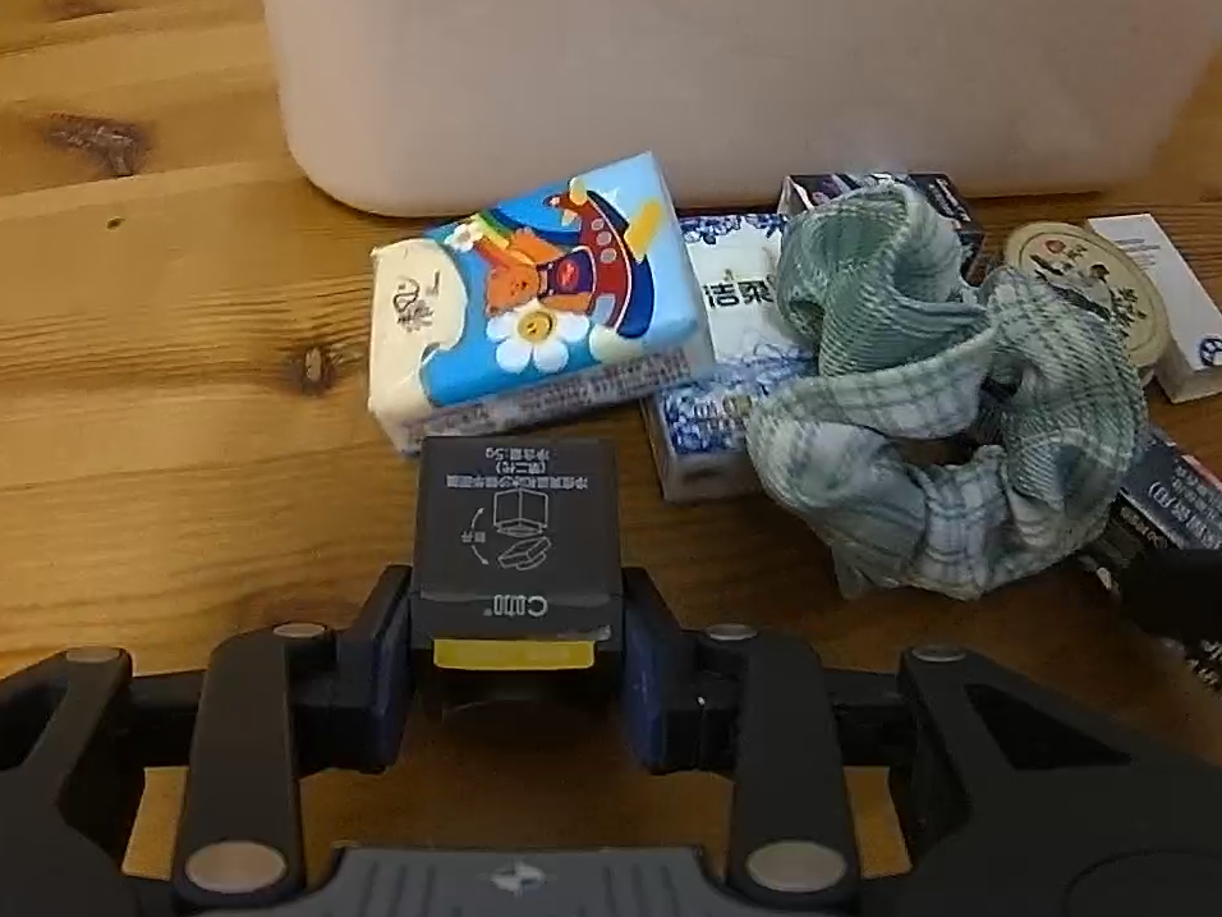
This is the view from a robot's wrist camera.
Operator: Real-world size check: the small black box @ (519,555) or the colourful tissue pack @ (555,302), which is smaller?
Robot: the small black box
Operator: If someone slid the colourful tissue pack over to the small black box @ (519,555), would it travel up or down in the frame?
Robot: down
